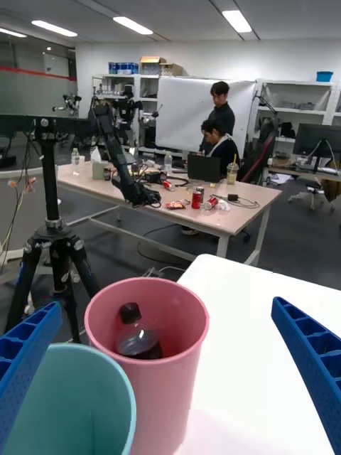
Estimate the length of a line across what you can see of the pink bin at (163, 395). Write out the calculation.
Actual size ≈ 23.8 cm
Edges: (130, 278), (185, 426)
Size in the image = sqrt((185 - 130)^2 + (426 - 278)^2) = 158 px
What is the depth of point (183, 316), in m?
0.44
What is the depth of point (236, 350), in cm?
61.0
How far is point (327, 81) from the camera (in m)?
5.29
